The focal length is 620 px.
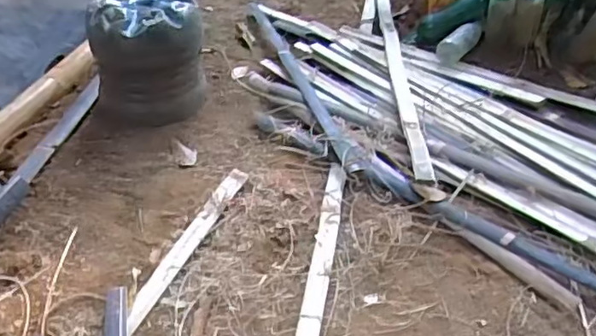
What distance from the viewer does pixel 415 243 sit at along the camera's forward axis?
107.7 cm

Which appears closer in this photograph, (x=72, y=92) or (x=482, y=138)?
(x=482, y=138)

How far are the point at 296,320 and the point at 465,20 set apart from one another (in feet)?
3.051

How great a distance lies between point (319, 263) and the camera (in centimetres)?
101.0

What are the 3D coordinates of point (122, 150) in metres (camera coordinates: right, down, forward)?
(-0.368, -0.038, 1.296)

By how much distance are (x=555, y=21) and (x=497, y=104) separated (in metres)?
0.352

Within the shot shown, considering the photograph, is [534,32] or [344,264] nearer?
[344,264]

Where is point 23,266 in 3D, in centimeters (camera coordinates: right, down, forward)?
(-46.3, 16.6, 103.9)

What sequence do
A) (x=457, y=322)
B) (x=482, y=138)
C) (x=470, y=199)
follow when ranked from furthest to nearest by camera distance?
1. (x=482, y=138)
2. (x=470, y=199)
3. (x=457, y=322)

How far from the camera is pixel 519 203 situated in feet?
3.697

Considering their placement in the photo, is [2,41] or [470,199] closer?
[470,199]

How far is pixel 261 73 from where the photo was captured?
1536mm

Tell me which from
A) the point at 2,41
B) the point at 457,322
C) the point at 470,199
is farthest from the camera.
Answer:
the point at 2,41

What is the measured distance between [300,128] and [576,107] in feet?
2.025

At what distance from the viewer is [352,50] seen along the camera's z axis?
156.6 cm

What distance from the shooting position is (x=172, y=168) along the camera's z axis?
125.4 centimetres

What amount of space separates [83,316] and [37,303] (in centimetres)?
8.2

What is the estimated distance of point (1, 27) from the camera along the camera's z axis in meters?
1.449

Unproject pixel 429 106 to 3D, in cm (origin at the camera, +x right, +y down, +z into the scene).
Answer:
(28.4, -13.3, 135.3)

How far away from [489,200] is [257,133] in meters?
0.498

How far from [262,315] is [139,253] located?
254mm

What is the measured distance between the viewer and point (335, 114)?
1.339 m

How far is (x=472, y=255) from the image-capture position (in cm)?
104.9
